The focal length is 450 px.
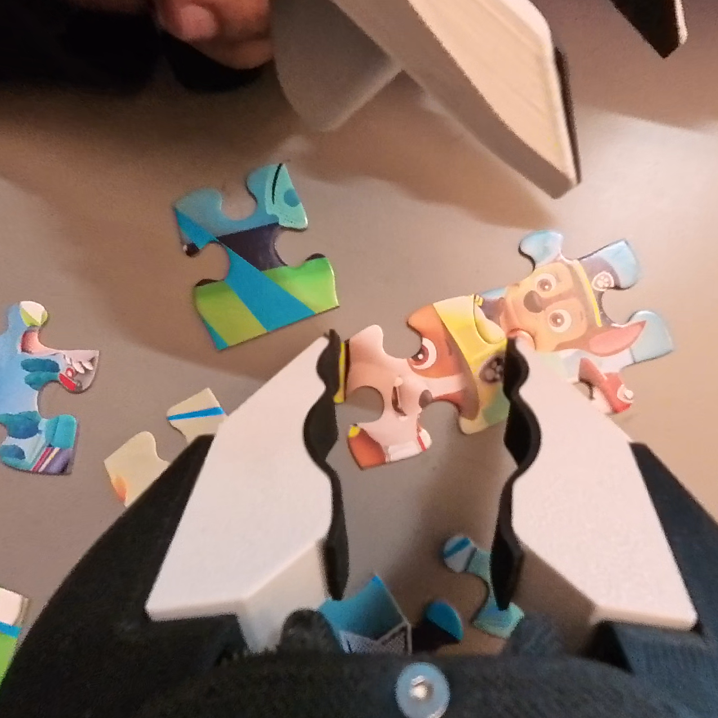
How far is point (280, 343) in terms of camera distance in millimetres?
168

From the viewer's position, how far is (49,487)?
0.17 meters

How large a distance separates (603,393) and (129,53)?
212 millimetres

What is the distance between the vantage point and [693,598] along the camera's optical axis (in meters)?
0.06

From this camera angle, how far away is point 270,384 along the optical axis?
0.11 meters

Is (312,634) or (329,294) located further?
(329,294)

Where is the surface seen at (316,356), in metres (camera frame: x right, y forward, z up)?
(-0.010, 0.121, 0.001)

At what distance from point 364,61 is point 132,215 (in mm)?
122

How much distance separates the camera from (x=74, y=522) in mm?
171

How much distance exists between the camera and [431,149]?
0.556 ft

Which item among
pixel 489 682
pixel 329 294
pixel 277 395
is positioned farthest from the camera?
pixel 329 294

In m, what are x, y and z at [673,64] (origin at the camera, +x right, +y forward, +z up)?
(0.118, 0.158, 0.110)

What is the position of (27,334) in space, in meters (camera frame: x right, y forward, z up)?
(-0.117, 0.183, 0.008)

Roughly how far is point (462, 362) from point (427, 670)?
0.12m

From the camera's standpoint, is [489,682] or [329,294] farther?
[329,294]

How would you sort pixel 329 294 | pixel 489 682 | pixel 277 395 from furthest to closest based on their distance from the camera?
1. pixel 329 294
2. pixel 277 395
3. pixel 489 682

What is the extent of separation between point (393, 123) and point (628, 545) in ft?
0.53

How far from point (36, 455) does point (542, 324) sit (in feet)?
0.60

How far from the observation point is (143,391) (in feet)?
0.57

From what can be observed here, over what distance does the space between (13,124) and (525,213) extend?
19.6 centimetres

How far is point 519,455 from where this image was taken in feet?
0.34

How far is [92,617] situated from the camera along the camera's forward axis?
65mm
